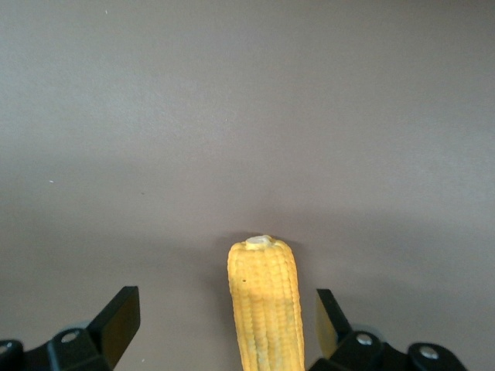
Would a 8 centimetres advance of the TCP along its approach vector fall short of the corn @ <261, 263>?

No.

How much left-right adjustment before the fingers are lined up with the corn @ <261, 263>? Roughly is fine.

2 centimetres to the right.

